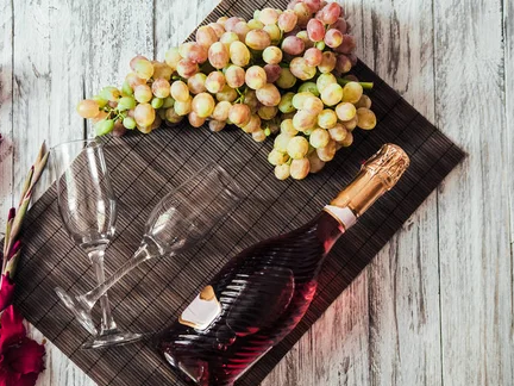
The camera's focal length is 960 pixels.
Measured from the camera, the glass stem located at (105, 297) is 974 mm away.
Measured in 3D, the distance from the wine bottle located at (267, 287) to the gold foil bottle cap located at (374, 179) is 144 mm.
The z-distance from the camera to the wine glass located at (88, 220) is 917 mm.
From the lens, the pink gladiolus flower located at (16, 356) is about 990 mm away.
The distance from the camera to the spot at pixel (91, 33) is 1042 mm.
The picture puts the gold foil bottle cap located at (374, 179) at a depth of 890 mm.
